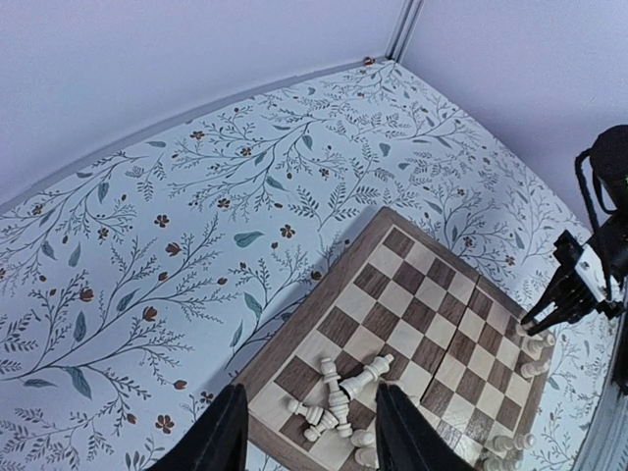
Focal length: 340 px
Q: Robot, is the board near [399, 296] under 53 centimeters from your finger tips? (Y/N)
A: Y
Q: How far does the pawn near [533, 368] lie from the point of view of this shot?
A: 28.3 centimeters
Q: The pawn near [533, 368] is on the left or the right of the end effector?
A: right
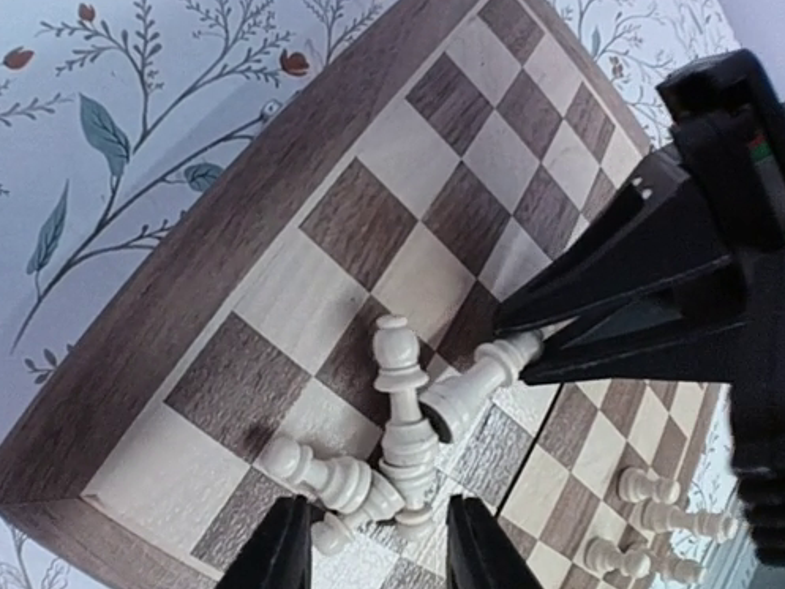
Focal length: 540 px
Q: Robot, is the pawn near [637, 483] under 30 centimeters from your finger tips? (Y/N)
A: Y
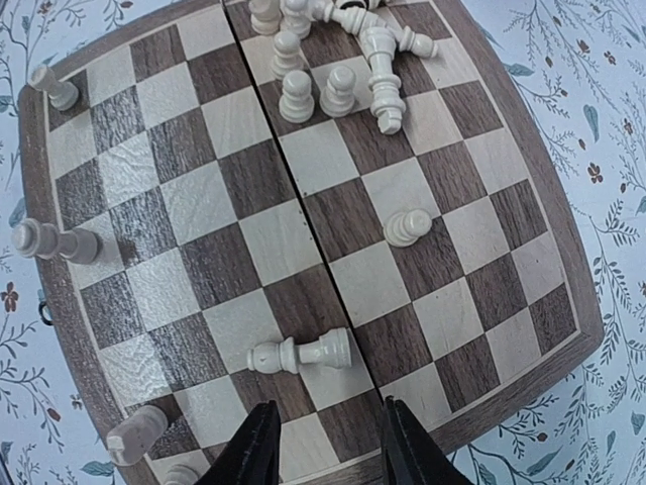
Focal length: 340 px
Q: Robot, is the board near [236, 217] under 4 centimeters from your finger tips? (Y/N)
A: N
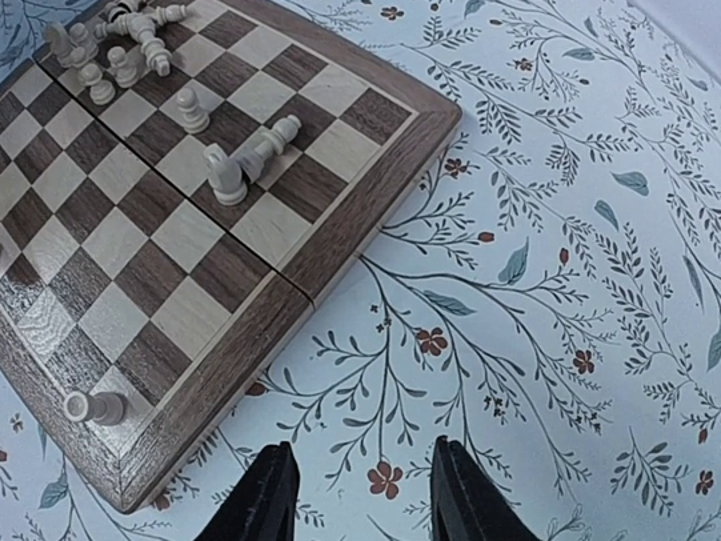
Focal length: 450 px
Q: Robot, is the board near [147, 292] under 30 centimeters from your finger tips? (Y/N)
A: Y
